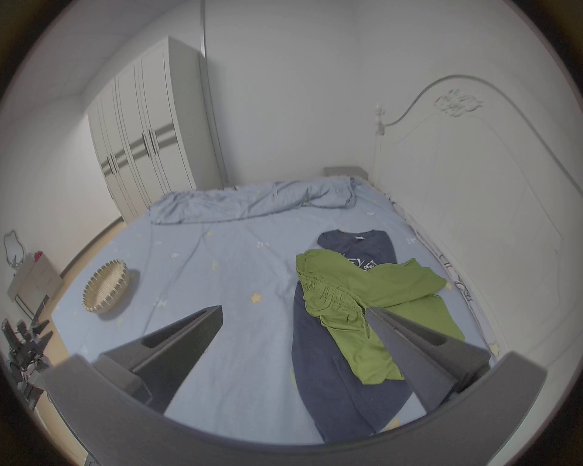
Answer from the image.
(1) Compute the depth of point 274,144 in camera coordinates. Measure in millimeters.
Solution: Around 1489 millimeters
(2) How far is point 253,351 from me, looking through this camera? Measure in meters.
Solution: Around 0.297 meters
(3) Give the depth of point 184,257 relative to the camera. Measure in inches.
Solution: Around 22.7 inches
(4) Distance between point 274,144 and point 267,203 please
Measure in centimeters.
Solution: Around 100.9 centimeters
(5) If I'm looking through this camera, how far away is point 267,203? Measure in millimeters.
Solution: Around 823 millimeters
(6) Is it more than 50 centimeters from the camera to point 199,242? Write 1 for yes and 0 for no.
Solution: 1
